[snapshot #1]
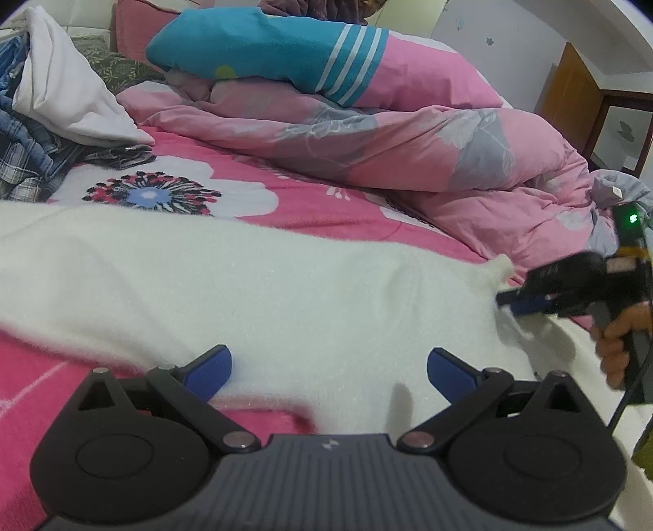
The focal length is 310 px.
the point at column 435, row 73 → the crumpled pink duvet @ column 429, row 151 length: 170 mm
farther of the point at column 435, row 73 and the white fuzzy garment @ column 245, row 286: the point at column 435, row 73
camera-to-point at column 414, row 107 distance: 447 mm
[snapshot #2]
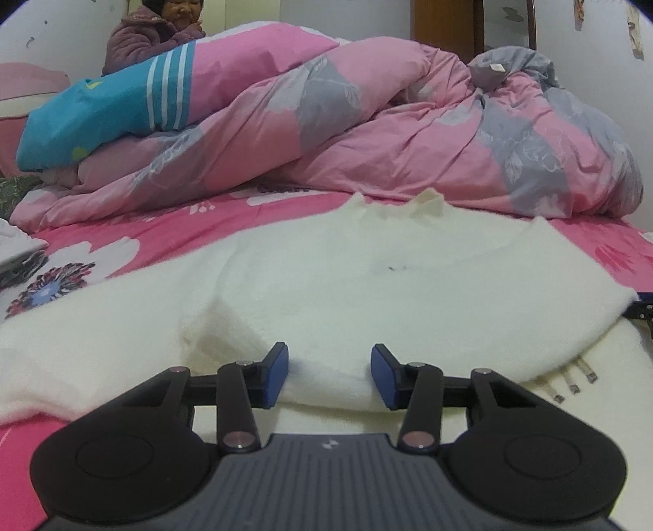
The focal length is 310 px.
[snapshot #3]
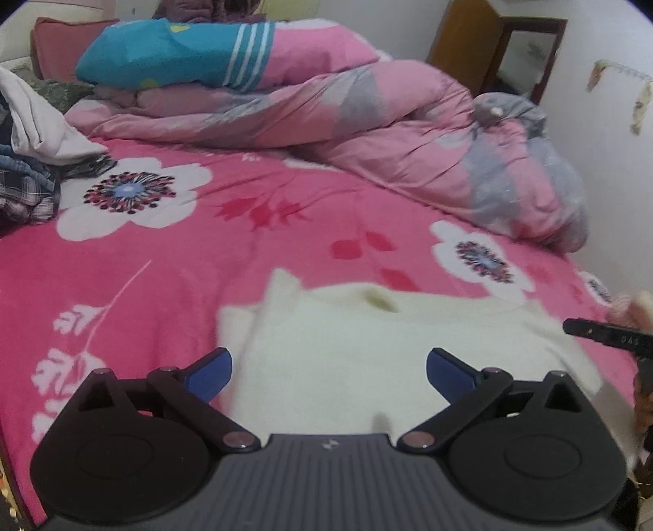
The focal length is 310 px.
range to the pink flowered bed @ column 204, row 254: 294 mm
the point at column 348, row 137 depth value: 622 mm
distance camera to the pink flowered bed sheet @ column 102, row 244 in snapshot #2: 326 mm
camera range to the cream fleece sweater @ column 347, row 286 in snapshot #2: 230 mm
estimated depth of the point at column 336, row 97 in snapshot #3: 546 mm
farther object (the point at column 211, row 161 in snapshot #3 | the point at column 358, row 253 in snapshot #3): the point at column 211, row 161 in snapshot #3
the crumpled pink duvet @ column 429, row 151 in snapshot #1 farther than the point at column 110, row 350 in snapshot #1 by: 314 mm
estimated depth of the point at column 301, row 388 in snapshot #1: 137 mm
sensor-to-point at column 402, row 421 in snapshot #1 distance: 138 mm
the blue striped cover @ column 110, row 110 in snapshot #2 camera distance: 351 mm
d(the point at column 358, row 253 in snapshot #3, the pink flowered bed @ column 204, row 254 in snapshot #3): 191 mm
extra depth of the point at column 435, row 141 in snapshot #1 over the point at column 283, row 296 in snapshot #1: 222 mm
